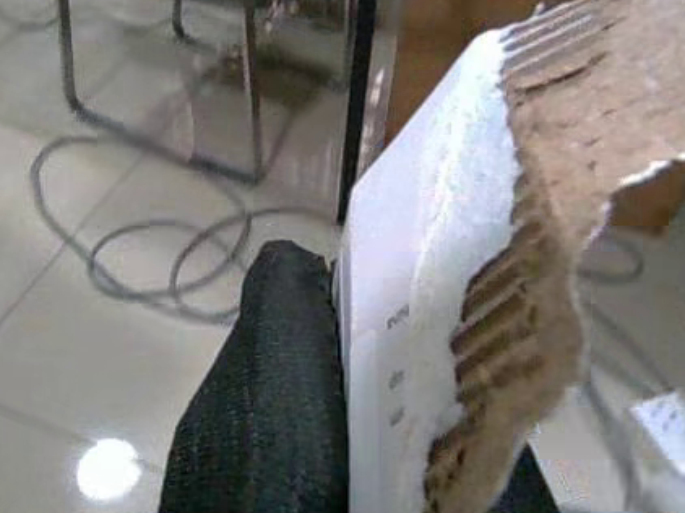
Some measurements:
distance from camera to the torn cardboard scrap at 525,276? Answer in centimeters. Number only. 6
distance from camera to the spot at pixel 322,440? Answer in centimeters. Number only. 7
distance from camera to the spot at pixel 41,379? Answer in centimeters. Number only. 88
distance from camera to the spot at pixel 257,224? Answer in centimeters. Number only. 110
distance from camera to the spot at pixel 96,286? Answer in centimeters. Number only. 99
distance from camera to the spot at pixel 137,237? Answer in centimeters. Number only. 106
